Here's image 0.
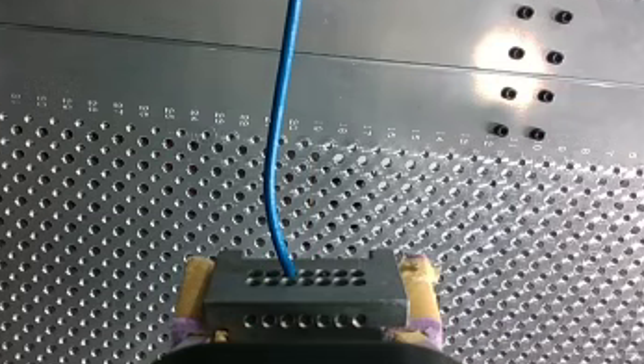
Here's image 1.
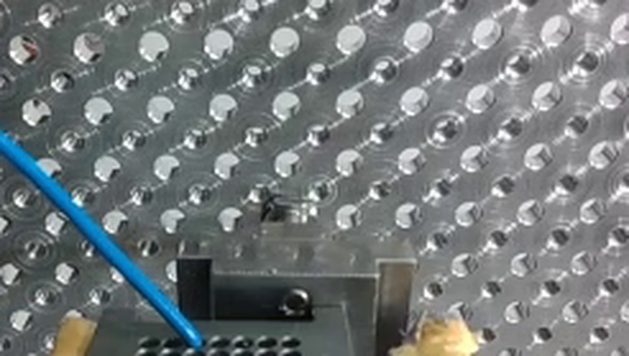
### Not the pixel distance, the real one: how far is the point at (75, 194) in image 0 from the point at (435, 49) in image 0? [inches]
12.3

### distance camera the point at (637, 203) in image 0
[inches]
19.0

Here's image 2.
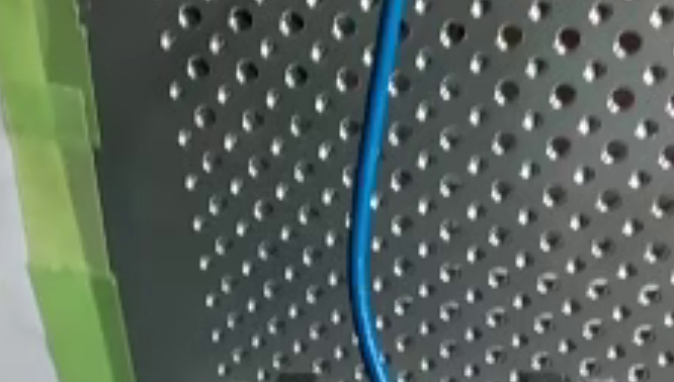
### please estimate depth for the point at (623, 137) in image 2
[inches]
12.8

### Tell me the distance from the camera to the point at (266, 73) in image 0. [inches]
17.2

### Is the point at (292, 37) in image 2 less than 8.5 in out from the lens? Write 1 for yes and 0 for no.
0

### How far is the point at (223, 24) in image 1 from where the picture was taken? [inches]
9.4

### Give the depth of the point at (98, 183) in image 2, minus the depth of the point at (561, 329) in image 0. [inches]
-4.4

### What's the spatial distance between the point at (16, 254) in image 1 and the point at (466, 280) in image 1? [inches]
6.3

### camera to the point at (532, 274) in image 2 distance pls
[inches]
14.2

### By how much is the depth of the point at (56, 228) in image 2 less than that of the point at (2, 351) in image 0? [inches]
2.7

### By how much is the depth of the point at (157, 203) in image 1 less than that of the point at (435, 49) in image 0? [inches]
7.0

